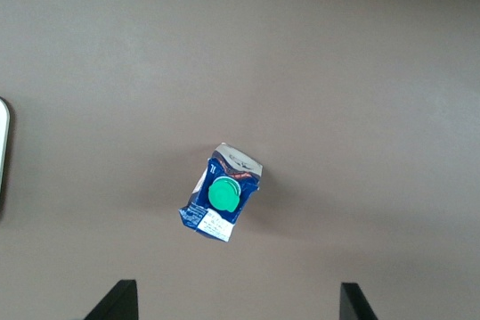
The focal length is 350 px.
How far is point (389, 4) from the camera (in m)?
0.517
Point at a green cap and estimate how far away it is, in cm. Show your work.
Position in the image: (223, 192)
Edge pixels: (224, 176), (224, 209)
Size in pixels = 209 − 176 = 33 px
Actual size ≈ 3.4 cm
Distance = focal length × actual size / size in pixels = 350 × 3.4 / 33 = 36.1 cm
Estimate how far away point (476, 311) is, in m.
0.577
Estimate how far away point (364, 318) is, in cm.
11.8
